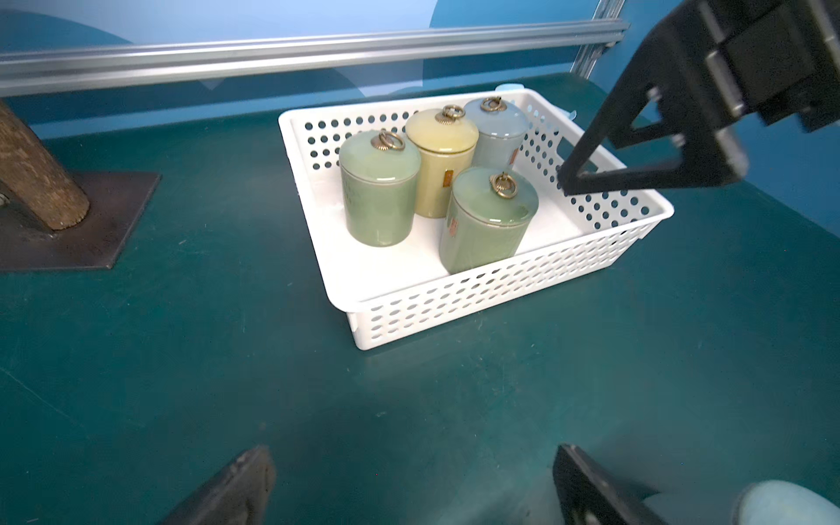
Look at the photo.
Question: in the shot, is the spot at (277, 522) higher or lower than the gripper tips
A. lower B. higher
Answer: A

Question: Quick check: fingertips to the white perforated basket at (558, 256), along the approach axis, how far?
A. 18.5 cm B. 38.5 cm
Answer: A

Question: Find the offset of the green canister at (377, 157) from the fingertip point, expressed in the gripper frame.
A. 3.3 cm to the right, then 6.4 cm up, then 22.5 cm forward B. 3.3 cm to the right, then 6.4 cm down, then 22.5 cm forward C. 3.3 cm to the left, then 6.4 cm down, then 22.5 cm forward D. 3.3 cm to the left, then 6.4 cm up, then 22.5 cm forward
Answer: D

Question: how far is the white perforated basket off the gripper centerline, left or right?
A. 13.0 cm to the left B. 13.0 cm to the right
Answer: B

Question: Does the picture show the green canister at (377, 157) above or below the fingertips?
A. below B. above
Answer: B

